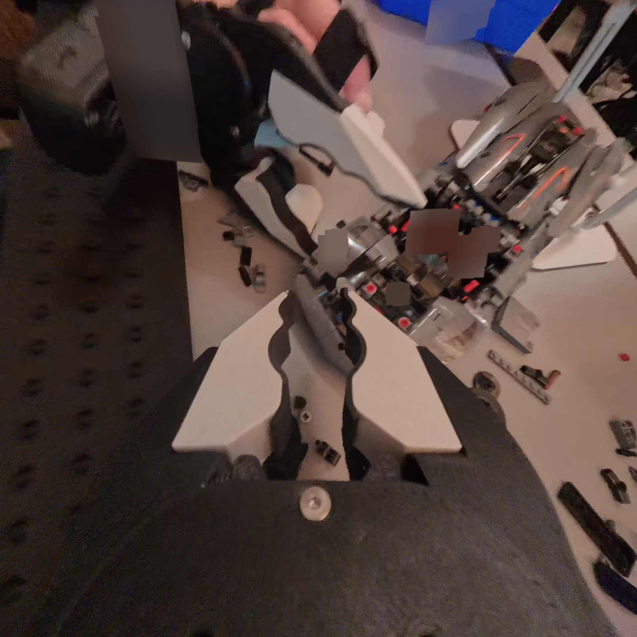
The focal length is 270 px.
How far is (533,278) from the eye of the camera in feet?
0.94

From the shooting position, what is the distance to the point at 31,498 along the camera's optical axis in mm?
124

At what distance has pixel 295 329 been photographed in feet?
0.67

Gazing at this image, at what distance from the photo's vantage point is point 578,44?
1706mm

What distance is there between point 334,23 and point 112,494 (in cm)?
20.3

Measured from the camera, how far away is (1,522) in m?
0.12

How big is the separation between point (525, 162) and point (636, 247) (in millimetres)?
283

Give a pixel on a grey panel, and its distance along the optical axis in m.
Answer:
[317,327], 0.189 m

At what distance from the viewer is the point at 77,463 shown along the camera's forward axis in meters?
0.13

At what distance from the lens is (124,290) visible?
0.17m

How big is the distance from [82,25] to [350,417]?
0.18 meters

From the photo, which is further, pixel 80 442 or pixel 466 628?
pixel 80 442

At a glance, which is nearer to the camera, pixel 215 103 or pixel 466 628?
pixel 466 628

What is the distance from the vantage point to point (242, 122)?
156 millimetres

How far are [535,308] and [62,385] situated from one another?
38.0cm

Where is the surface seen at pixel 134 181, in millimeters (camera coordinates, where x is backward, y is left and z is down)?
(-194, 134, -99)

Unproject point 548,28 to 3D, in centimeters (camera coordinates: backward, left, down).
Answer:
(-168.7, -145.0, -183.3)

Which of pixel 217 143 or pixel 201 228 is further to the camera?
pixel 201 228
